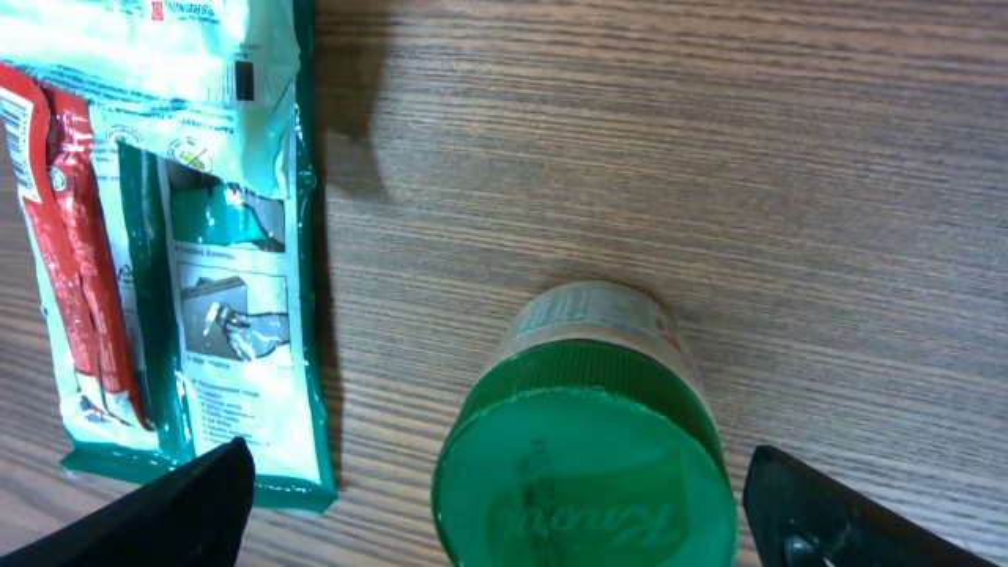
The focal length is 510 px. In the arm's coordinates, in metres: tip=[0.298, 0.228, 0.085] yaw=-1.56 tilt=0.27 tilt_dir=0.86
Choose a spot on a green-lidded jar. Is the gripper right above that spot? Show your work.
Green-lidded jar: pixel (583, 478)
Spot straight below the gripper: (509, 437)
Error right in the picture ≈ 0.015 m
Error up in the picture ≈ -0.007 m
Picture right, in the arm's axes = (cos(yaw), sin(yaw)) = (cos(-1.56), sin(-1.56)) = (0.011, -1.000)
Picture up, in the arm's axes = (-sin(yaw), cos(yaw)) = (1.000, 0.011)
Move = error right * picture right + error up * picture up = 0.015 * (0.011, -1.000) + (-0.007) * (1.000, 0.011) = (-0.007, -0.015) m
Target = tip + move = (0.298, 0.228) + (-0.007, -0.015) = (0.291, 0.213) m
Length of the move = sqrt((-0.007)^2 + (-0.015)^2) = 0.017 m
Lined up (within 0.02 m)? 0.017 < 0.02, so yes
